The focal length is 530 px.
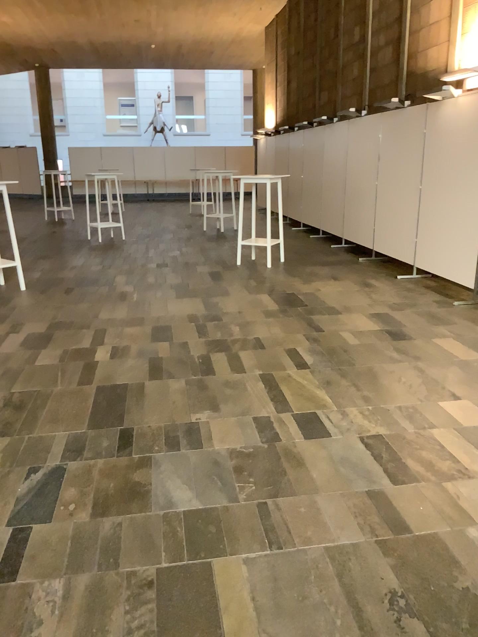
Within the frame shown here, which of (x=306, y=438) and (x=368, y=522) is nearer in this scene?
(x=368, y=522)

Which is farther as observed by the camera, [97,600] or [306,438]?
[306,438]

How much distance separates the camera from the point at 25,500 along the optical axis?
7.37ft

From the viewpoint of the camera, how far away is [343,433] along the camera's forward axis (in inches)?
109

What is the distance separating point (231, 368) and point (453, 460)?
1592mm

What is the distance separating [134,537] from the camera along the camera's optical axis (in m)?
2.02

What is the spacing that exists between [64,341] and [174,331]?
0.88 m

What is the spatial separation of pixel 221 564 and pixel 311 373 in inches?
72.1

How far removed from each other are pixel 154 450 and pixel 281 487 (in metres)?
0.69

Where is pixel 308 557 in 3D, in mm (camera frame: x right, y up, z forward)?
(254, -882, 1898)

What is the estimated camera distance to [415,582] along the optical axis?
1.78 metres

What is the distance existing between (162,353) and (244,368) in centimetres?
67

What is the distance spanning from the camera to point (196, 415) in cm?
299

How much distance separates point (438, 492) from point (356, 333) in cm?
215

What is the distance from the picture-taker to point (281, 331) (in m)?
4.40

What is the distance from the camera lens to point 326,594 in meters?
1.74

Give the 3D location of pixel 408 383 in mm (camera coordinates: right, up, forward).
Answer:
(1087, -458, 3379)

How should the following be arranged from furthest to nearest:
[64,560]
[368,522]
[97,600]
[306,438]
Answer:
[306,438]
[368,522]
[64,560]
[97,600]

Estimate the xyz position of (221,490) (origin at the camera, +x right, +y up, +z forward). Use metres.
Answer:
(-0.07, -0.78, 2.32)

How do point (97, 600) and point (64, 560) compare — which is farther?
point (64, 560)

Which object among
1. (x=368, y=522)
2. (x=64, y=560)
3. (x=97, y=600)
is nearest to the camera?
(x=97, y=600)

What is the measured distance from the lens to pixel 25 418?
2.99m

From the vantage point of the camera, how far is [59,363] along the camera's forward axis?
3770mm
